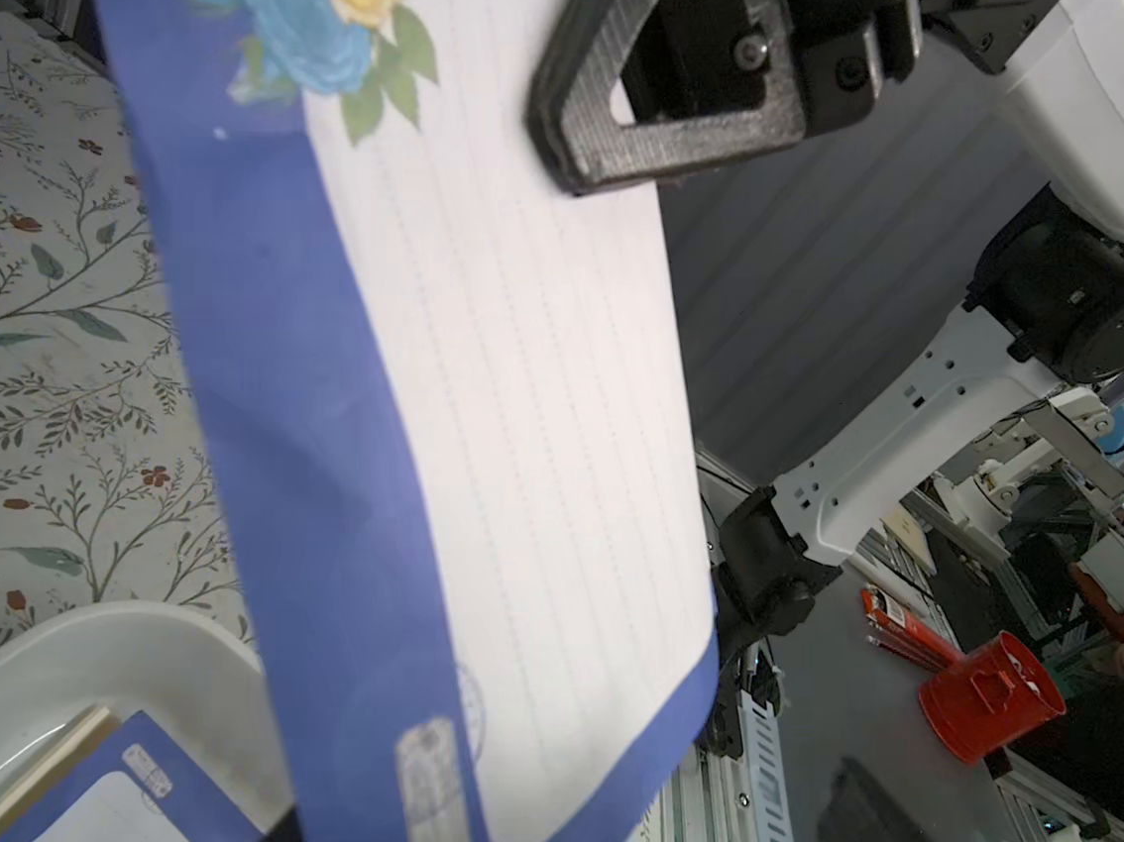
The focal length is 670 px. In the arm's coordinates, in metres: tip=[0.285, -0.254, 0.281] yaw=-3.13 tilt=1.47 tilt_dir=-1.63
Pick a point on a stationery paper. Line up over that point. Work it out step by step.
Stationery paper: pixel (424, 317)
Where the gripper would land: below the picture
Error right in the picture ≈ -0.050 m
Error up in the picture ≈ 0.022 m
Picture right, in the arm's axes = (cos(yaw), sin(yaw)) = (cos(-3.13), sin(-3.13)) = (-1.000, -0.012)
Picture up, in the arm's axes = (-sin(yaw), cos(yaw)) = (0.012, -1.000)
Move = error right × picture right + error up × picture up = -0.050 × (-1.000, -0.012) + 0.022 × (0.012, -1.000) = (0.050, -0.021) m
Target = tip + move = (0.285, -0.254) + (0.050, -0.021) = (0.335, -0.275) m
Length of the move = √(0.050² + (-0.021)²) = 0.054 m
Lined up before moving (within 0.02 m)? 0.054 ≥ 0.02, so no
